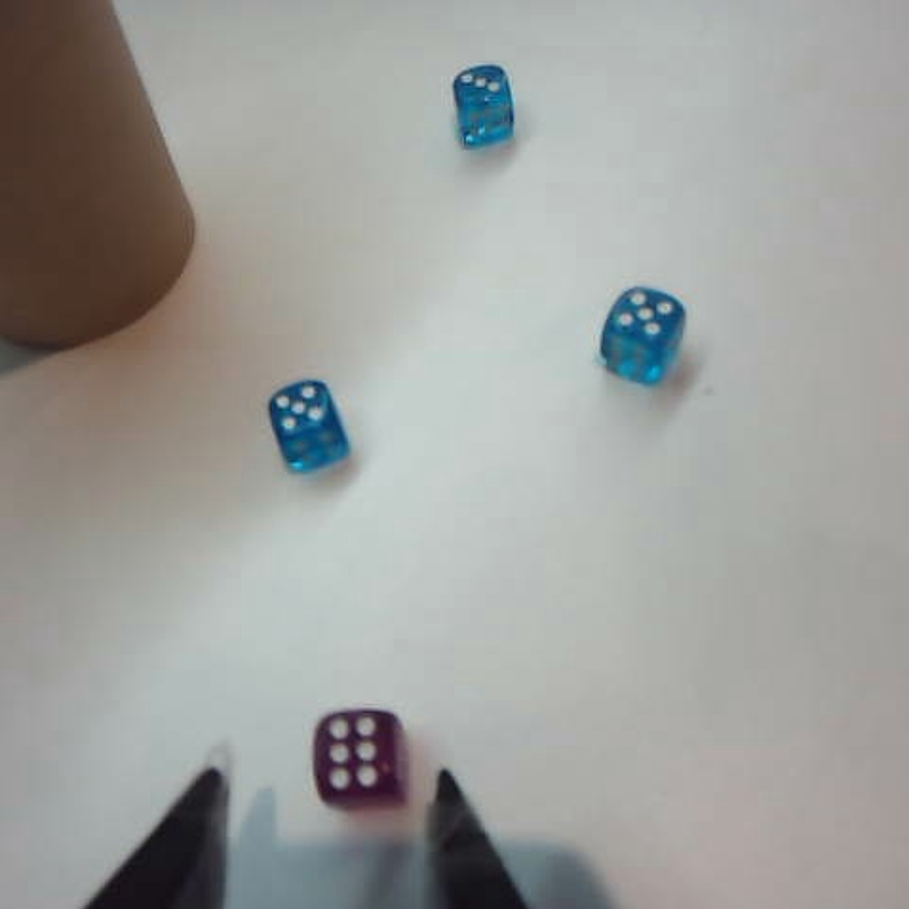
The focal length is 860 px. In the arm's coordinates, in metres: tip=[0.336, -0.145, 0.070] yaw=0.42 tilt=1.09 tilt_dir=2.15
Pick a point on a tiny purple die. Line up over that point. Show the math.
Tiny purple die: pixel (358, 759)
Going straight down, the gripper lands at: (412, 853)
Error right in the picture ≈ -0.005 m
Error up in the picture ≈ 0.011 m
Picture right, in the arm's axes = (cos(yaw), sin(yaw)) = (cos(0.42), sin(0.42)) = (0.913, 0.408)
Picture up, in the arm's axes = (-sin(yaw), cos(yaw)) = (-0.408, 0.913)
Move = error right × picture right + error up × picture up = -0.005 × (0.913, 0.408) + 0.011 × (-0.408, 0.913) = (-0.009, 0.008) m
New position = tip + move = (0.336, -0.145) + (-0.009, 0.008) = (0.327, -0.137) m
Distance to move = √((-0.009)² + 0.008²) = 0.012 m
Lined up before moving (within 0.02 m)? 0.012 < 0.02, so yes
